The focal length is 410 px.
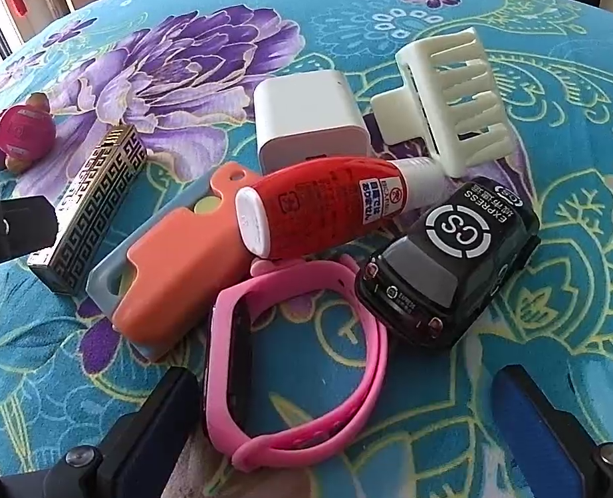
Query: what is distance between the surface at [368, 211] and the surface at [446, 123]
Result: 1.7 inches
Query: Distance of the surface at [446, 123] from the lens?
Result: 5.1 inches
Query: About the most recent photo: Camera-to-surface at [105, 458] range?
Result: 2.8 inches
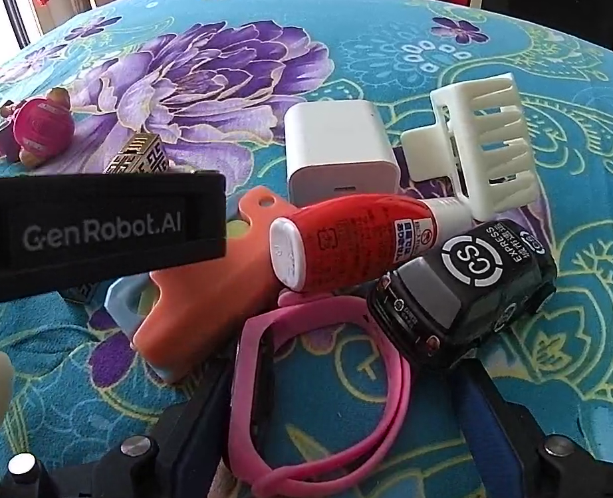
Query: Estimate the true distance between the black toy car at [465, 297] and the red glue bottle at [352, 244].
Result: 1.4 inches
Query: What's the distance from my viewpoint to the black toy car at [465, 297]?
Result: 3.7 inches
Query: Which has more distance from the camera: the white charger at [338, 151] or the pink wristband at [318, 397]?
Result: The white charger
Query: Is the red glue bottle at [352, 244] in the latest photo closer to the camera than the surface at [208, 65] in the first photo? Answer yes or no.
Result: Yes
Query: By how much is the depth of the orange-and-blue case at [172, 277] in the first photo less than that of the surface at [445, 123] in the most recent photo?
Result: 1.4 inches
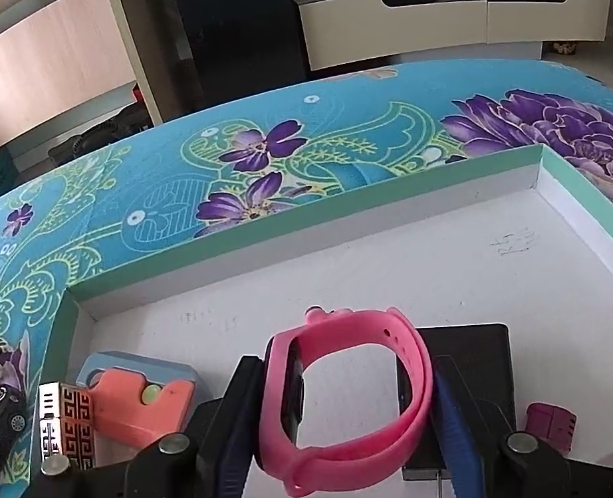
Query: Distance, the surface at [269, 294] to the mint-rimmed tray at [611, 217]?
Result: 7.1 inches
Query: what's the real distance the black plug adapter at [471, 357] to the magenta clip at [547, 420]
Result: 1.6 inches
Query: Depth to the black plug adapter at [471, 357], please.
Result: 5.0 inches
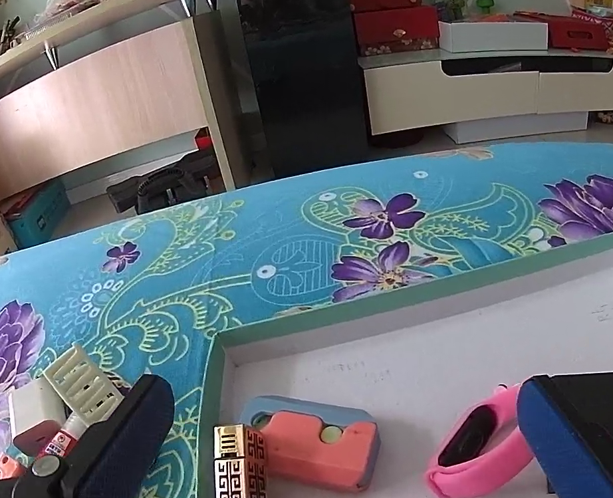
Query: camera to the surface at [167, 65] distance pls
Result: 49.0 inches
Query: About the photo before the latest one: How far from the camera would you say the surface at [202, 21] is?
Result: 40.6 inches
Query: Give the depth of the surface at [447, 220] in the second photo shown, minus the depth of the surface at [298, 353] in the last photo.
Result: -4.3 inches
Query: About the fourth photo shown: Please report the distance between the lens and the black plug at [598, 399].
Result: 5.5 inches
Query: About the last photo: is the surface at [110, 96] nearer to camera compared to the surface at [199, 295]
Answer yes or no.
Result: No
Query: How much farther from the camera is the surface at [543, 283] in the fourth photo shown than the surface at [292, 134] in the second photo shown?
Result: 3.0 inches
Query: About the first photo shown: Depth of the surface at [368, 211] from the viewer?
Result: 4.9 inches
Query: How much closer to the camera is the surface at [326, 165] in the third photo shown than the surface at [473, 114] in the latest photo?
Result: 39.6 inches
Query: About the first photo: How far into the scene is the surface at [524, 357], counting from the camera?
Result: 4.2 inches
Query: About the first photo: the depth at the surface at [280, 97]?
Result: 6.2 inches
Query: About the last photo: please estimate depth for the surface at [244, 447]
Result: 6.2 inches
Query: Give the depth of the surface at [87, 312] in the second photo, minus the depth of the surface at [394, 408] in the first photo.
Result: 1.3 inches
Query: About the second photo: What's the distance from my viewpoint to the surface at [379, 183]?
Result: 6.0 inches
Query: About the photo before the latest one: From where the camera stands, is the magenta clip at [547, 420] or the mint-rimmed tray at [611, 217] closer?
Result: The magenta clip
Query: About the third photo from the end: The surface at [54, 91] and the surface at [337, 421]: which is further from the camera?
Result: The surface at [54, 91]
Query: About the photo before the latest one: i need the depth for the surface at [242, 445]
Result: 3.3 inches
